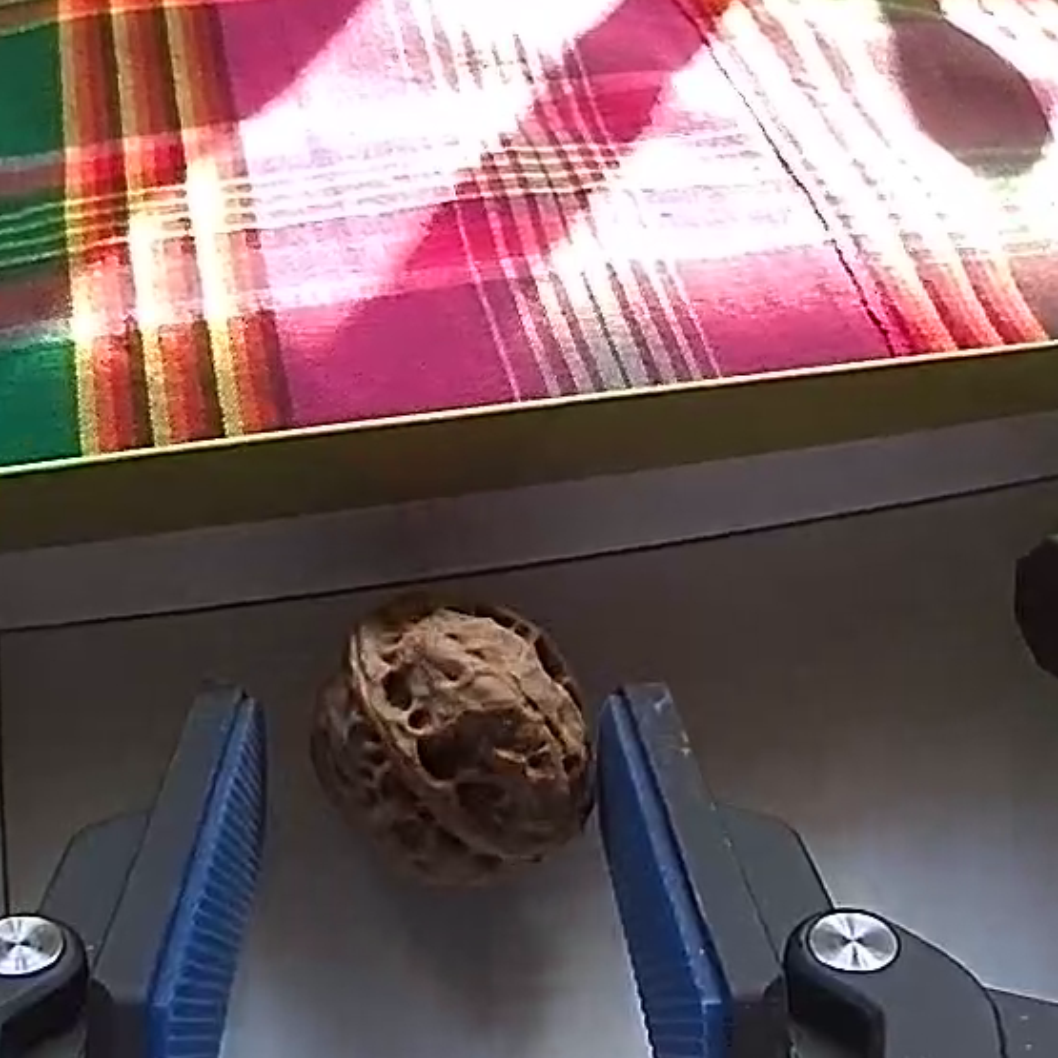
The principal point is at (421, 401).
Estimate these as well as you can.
Estimate the camera-relative 3D coordinates of the brown walnut. Units: cm. Axes: x right, y down, z forward. 0.2, 3.4, 11.3
